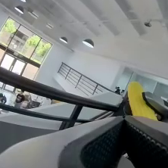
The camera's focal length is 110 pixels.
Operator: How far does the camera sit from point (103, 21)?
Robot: Around 133.7 in.
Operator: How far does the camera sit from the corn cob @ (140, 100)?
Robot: Around 10.1 in.
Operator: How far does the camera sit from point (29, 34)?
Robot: Around 194.7 in.
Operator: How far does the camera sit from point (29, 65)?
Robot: Around 212.8 in.
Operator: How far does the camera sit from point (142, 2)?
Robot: Around 78.7 in.
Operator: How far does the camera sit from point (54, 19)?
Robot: Around 177.3 in.
